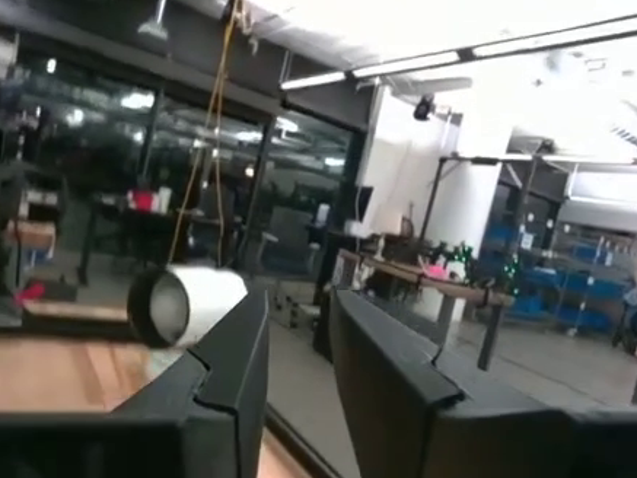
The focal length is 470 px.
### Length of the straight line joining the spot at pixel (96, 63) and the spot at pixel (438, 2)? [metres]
2.894 m

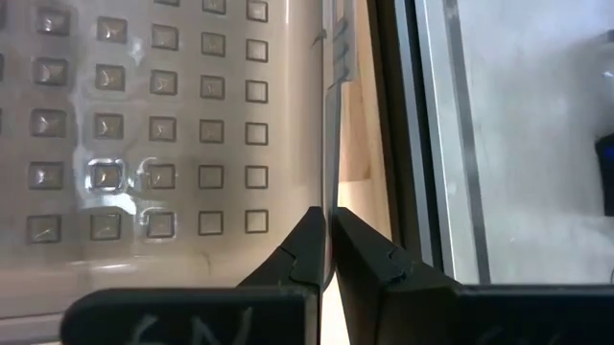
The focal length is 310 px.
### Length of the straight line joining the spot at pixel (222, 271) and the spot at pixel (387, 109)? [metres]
0.112 m

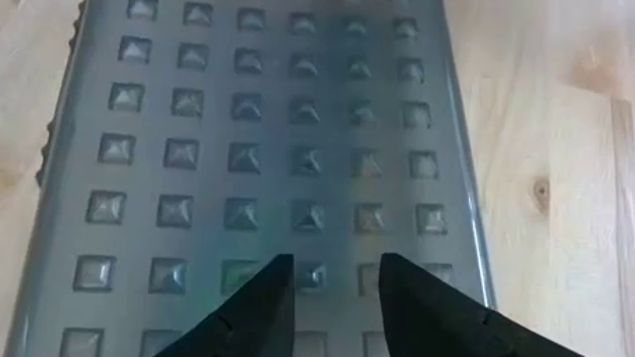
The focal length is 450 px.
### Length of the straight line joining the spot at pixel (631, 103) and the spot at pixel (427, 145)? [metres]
0.161 m

